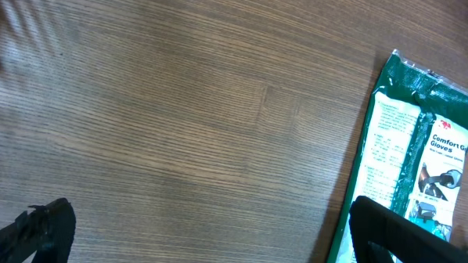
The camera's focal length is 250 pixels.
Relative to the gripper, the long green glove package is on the right.
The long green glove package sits 26.3cm from the camera.
